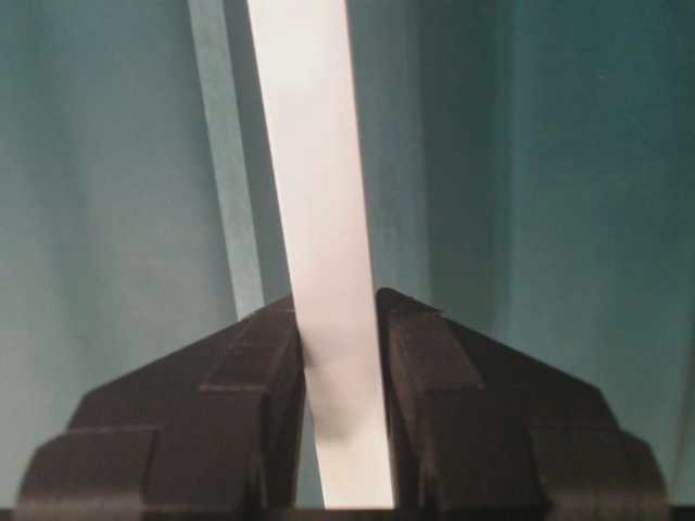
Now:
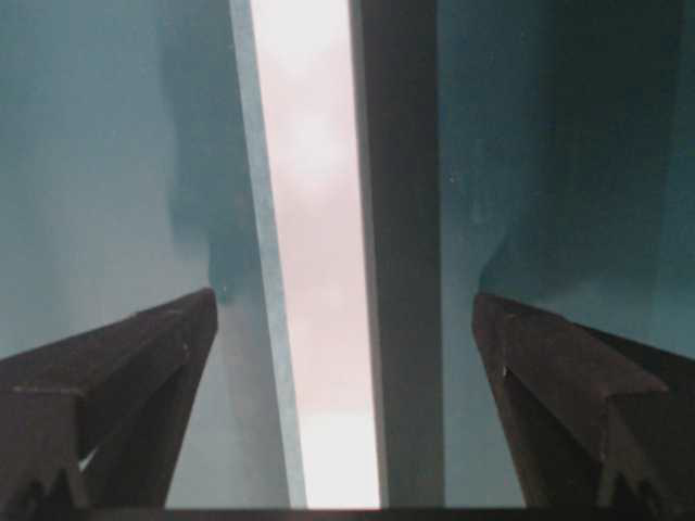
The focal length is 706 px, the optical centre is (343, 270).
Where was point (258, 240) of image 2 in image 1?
[206, 120]
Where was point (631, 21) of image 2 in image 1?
out of view
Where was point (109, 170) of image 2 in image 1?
[101, 72]
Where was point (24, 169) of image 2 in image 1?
[42, 72]
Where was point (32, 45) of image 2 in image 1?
out of view
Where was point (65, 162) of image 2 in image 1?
[71, 66]
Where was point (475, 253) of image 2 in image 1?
hidden
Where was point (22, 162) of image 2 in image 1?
[40, 66]
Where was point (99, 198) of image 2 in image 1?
[95, 91]
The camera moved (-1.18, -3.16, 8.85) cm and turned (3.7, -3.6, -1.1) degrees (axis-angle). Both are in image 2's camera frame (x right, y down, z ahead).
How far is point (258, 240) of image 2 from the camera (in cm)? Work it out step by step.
In image 1: (206, 120)
Lens distortion: small
Without the rotation = (206, 120) rotated by (-3.7, 3.6, 1.1) degrees = (255, 166)
Parallax in y = 166 − 240 = -74 px
Pixels from centre = 166 − 270 = -104 px
Depth = (focal length × move down − pixels from centre × move ahead) ÷ parallax = (706 × (-3.16) − (-104) × 8.85) ÷ (-74) = (-2230.96 − (-920.4)) ÷ (-74) = -1310.56 ÷ (-74) = 17.7 cm
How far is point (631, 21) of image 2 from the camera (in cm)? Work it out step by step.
In image 1: out of view, so can't triangulate
Depth ≈ 15.1 cm
